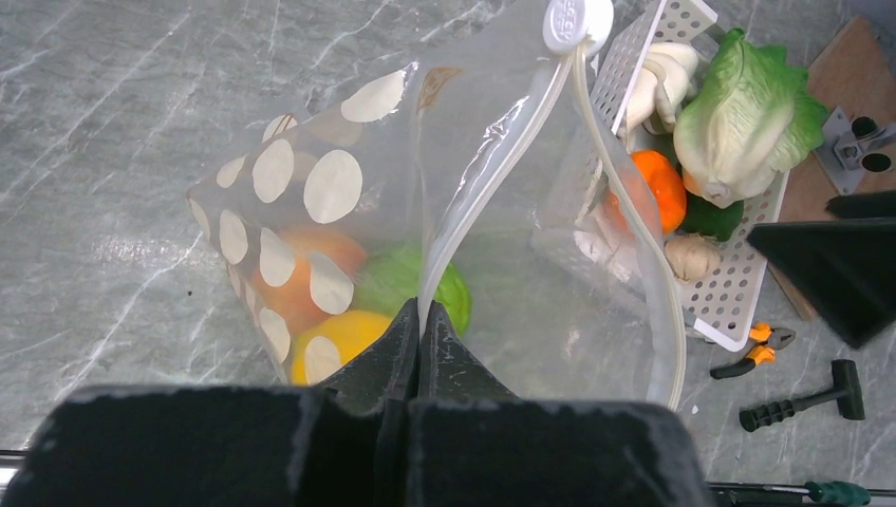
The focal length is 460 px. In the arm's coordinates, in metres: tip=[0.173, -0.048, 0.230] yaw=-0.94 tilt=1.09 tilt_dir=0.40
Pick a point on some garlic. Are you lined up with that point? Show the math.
Garlic: pixel (692, 254)
Spot straight below the gripper: (322, 318)
Error right in the picture ~ 0.350 m
Error up in the picture ~ 0.070 m
Picture right, in the arm's axes = (cos(yaw), sin(yaw)) = (cos(-0.94), sin(-0.94)) = (0.590, -0.808)
Picture up, in the arm's axes = (-sin(yaw), cos(yaw)) = (0.808, 0.590)
Move = error right * picture right + error up * picture up = 0.350 * (0.590, -0.808) + 0.070 * (0.808, 0.590) = (0.263, -0.241) m
New position = tip + move = (0.173, -0.048) + (0.263, -0.241) = (0.436, -0.289) m
Length of the move = sqrt(0.263**2 + (-0.241)**2) = 0.357 m
Lined up (within 0.02 m)? 0.357 >= 0.02, so no
